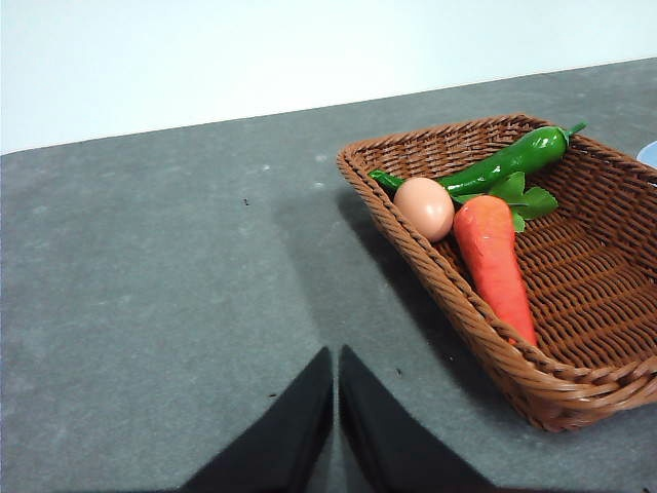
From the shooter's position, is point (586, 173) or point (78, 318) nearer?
point (78, 318)

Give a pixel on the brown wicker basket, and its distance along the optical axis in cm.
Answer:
[586, 298], 30.2 cm

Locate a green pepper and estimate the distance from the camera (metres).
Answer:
(504,163), 0.394 metres

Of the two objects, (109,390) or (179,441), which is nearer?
(179,441)

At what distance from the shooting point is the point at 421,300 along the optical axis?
0.331 metres

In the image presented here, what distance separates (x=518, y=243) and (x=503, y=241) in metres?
0.065

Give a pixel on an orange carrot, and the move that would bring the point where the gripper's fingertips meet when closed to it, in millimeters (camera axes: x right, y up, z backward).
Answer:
(495,257), offset (98, 23, -169)

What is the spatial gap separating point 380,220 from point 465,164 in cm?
17.6

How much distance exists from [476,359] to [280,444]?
0.224 metres

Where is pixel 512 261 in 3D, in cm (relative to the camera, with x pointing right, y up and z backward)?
(11.0, -0.9, -29.2)

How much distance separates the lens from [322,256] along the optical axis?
0.388 m

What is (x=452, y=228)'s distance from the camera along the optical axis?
1.165ft

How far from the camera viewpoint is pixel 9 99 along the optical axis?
62.2 cm

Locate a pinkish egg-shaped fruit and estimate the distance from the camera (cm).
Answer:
(423,206), 34.7 cm

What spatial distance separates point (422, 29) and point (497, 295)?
55.7 cm

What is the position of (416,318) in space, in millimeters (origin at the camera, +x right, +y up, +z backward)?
(54, -49, -315)

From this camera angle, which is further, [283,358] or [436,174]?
[436,174]

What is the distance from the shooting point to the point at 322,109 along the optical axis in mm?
725

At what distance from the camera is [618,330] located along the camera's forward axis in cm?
27.6

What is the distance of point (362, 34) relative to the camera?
2.240 ft

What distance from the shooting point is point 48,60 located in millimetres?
606
